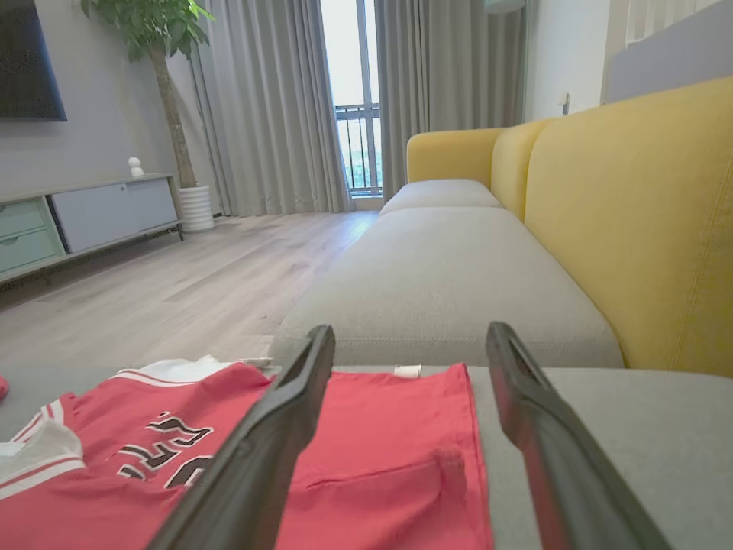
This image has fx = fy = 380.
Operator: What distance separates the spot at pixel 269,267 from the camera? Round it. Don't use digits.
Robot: Two hundred nineteen centimetres.
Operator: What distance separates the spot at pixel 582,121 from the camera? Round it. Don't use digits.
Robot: Ninety-one centimetres.
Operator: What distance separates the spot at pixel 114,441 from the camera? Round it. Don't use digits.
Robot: Thirty-three centimetres.
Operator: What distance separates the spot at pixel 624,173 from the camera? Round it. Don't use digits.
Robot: Fifty-nine centimetres.
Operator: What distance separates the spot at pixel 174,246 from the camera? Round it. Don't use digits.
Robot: Two hundred ninety-four centimetres.
